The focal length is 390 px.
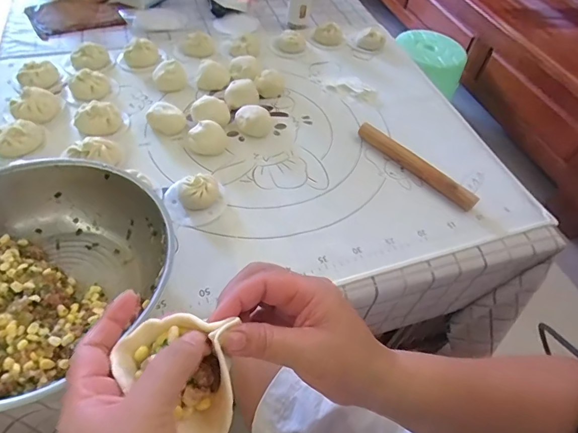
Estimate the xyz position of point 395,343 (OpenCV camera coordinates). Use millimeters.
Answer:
(230, 273, 844)

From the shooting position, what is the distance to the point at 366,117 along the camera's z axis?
0.700 metres

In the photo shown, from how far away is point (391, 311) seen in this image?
1.868 ft

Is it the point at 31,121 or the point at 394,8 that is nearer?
the point at 31,121

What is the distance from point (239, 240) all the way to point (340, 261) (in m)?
0.132

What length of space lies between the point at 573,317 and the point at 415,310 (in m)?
0.784

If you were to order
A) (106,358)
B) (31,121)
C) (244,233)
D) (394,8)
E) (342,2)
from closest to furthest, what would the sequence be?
1. (106,358)
2. (244,233)
3. (31,121)
4. (342,2)
5. (394,8)

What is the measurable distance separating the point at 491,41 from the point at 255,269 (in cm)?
138.7

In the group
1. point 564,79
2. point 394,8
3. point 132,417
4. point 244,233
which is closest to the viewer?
point 132,417

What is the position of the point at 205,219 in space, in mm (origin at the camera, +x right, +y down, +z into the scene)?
(-111, 4, 521)

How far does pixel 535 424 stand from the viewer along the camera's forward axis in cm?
26.7

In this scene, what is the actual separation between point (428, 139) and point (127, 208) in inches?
22.39

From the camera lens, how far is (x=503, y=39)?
1.262 meters

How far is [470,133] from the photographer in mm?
721

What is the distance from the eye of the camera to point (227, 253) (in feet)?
1.610

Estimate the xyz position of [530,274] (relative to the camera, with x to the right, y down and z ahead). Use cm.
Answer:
(37.4, 9.0, 60.5)

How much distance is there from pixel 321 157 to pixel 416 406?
42.3 cm

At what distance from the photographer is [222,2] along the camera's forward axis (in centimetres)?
86.2

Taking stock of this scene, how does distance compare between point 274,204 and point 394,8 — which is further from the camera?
point 394,8

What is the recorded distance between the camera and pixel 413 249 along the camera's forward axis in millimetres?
521

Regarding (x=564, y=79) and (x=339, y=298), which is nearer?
(x=339, y=298)

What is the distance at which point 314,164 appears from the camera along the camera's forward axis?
1.985ft

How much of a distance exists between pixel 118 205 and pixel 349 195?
0.308 metres
